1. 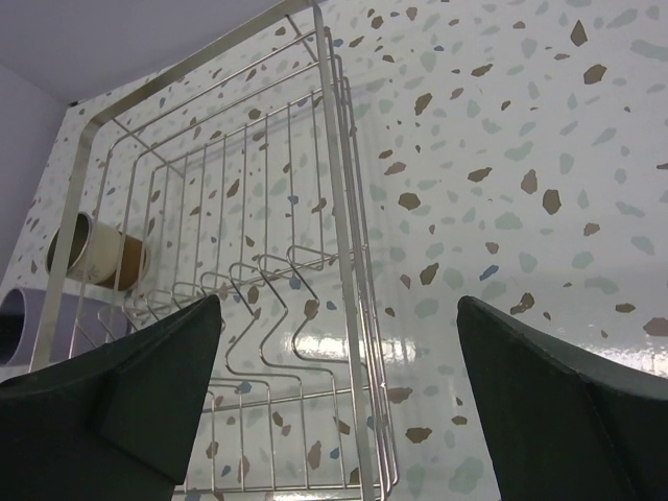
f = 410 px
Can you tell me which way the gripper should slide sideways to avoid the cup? Right.
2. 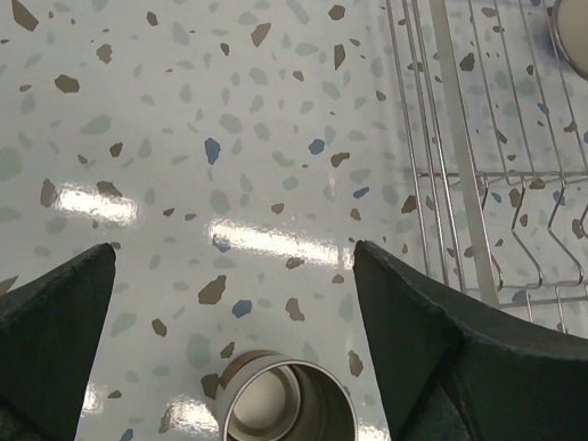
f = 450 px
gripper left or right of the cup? Left.
